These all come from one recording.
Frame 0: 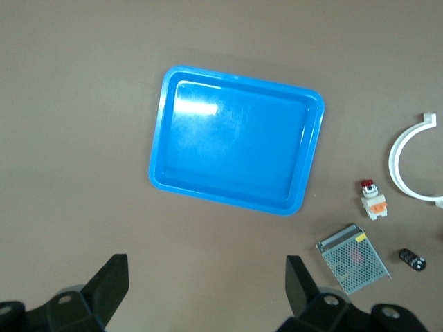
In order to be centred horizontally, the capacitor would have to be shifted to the left.
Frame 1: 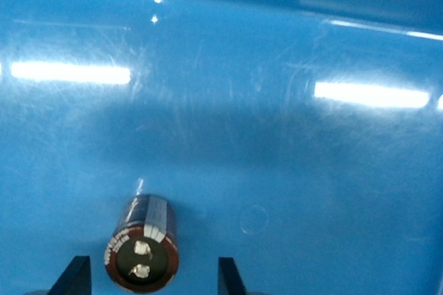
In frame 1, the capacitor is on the left.
